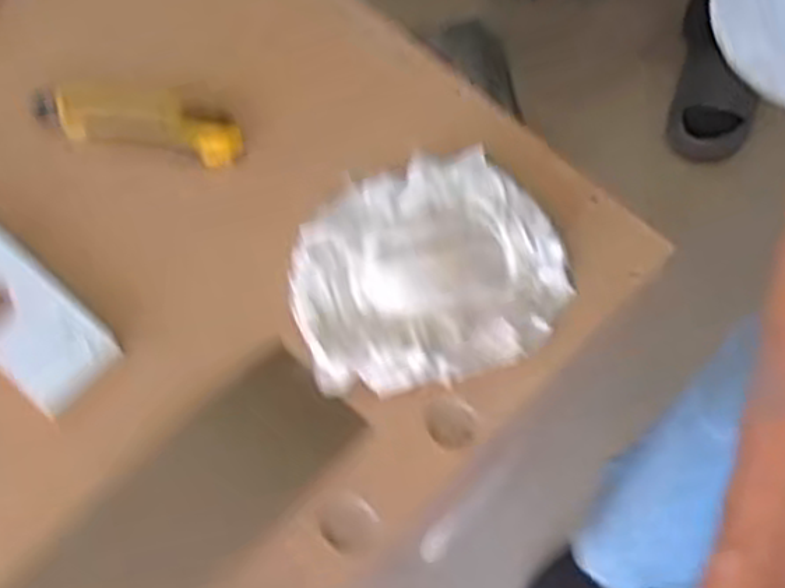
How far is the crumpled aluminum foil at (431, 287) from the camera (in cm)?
67.9
